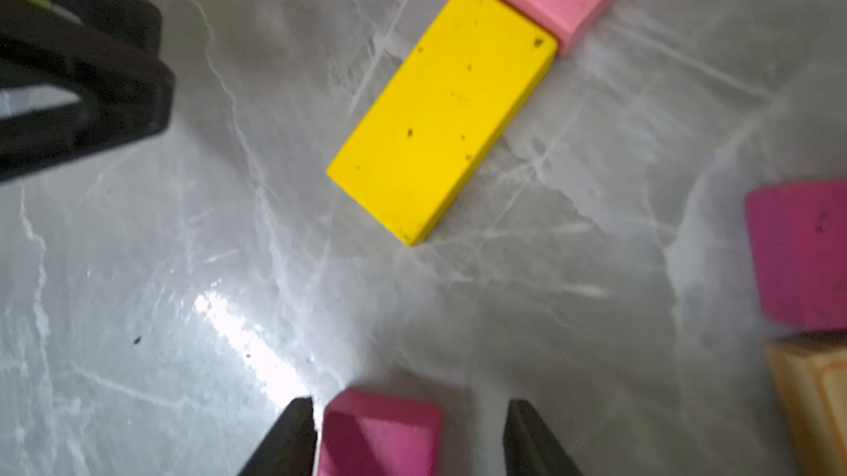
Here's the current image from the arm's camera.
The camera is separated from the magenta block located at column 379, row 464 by ten centimetres.
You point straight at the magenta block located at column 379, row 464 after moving one centimetre left and one centimetre down.
